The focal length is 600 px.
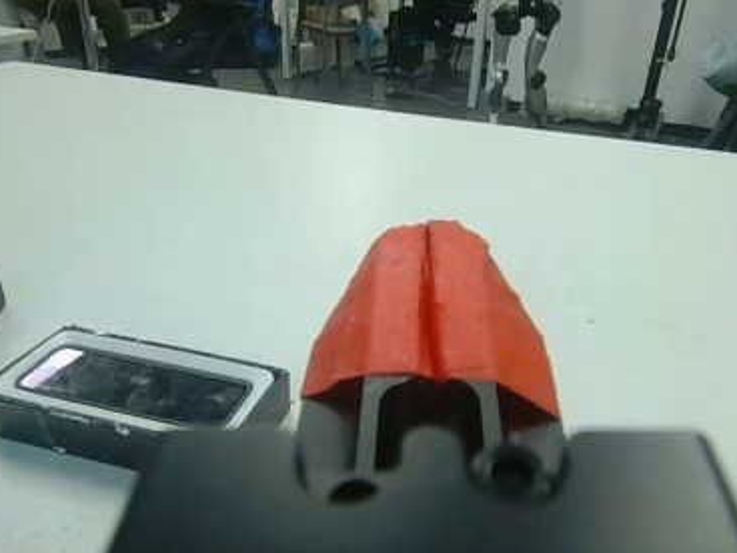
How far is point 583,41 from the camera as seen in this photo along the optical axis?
3102 mm

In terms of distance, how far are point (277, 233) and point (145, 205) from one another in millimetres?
107

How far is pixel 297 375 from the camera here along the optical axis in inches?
10.88

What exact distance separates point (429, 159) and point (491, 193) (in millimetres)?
94

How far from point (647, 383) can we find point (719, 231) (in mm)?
221

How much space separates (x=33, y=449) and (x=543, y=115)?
3.240 m

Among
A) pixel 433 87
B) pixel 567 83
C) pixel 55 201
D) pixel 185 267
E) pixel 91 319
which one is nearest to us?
pixel 91 319

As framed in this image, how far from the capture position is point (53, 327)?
1.018ft

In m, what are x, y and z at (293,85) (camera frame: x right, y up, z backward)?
(-0.444, 1.148, -3.680)

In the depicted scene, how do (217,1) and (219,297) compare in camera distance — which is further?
(217,1)

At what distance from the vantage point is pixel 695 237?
0.416 metres

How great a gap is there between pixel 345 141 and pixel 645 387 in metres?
0.411

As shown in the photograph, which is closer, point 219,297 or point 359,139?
point 219,297

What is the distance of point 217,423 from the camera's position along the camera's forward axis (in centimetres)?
22.1

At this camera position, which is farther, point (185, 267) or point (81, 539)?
point (185, 267)

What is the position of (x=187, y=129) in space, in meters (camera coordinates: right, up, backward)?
(-0.181, 0.148, -0.624)

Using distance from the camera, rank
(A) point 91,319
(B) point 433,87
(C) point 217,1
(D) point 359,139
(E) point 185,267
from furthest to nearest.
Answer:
(B) point 433,87
(C) point 217,1
(D) point 359,139
(E) point 185,267
(A) point 91,319

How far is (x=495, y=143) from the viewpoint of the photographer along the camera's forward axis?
1.996 ft

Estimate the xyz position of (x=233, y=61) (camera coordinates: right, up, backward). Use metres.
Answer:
(-0.643, 1.034, -2.974)

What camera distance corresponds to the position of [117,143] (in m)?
0.576

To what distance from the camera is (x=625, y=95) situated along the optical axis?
10.200 ft

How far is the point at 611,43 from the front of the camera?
9.986ft

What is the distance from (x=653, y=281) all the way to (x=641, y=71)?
3.132 meters
